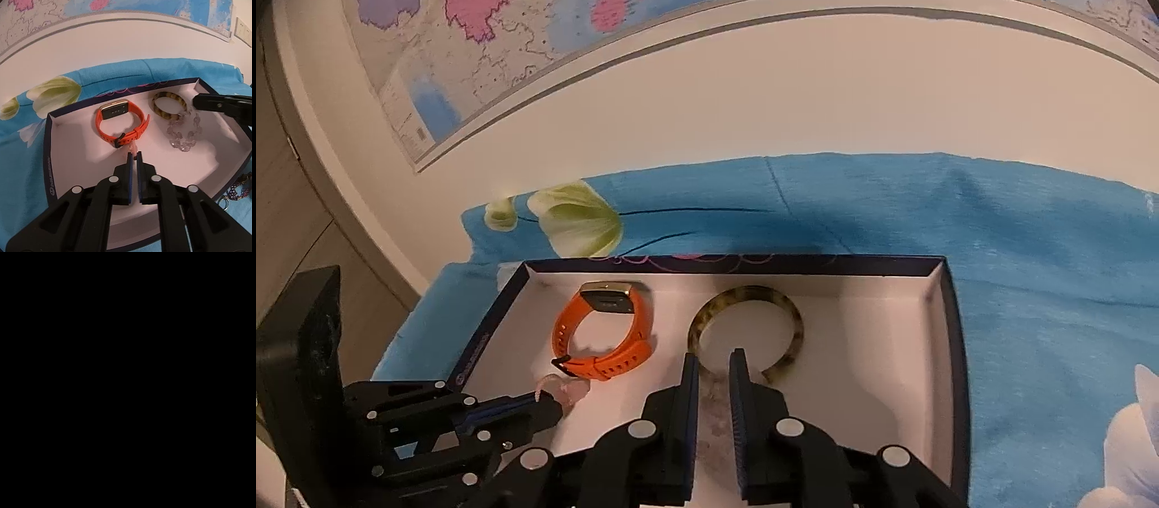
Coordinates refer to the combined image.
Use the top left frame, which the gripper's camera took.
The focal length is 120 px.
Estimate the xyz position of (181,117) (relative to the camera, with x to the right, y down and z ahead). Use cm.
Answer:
(8.6, -1.3, 17.1)

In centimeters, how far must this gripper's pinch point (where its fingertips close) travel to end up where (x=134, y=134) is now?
2.6

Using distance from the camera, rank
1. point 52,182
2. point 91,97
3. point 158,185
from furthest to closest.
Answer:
point 91,97 > point 52,182 > point 158,185

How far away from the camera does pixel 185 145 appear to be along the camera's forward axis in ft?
0.477

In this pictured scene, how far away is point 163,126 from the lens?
0.545 feet

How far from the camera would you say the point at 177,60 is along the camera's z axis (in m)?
0.241

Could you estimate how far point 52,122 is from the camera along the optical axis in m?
0.155

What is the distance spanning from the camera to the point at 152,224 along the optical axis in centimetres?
9.1

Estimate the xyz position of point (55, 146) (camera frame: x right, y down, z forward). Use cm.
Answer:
(-9.7, 2.8, 14.1)

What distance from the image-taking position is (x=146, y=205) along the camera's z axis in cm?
10.5

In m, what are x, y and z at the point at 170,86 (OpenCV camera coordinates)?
(0.082, -0.073, 0.202)

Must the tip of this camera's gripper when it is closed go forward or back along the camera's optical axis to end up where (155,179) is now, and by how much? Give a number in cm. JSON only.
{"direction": "back", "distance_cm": 5.5}

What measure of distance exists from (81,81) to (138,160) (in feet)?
0.610

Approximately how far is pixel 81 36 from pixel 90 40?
0.020 meters

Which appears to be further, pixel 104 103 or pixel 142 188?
pixel 104 103

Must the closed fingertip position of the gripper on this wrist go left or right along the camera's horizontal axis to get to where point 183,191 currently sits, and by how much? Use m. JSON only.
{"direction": "right", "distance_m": 0.032}

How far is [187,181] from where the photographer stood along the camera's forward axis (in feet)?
0.384

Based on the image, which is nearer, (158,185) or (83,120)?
(158,185)

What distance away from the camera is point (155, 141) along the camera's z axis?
0.152 metres

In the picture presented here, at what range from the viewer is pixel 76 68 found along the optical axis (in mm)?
203

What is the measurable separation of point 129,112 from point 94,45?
0.146m

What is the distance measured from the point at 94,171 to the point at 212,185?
0.148 metres

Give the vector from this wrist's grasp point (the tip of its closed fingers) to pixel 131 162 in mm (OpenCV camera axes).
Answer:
(-3, -1, -27)

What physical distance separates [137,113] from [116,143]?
0.058 meters

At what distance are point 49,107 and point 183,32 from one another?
0.351m

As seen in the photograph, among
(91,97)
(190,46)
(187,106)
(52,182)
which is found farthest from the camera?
(190,46)
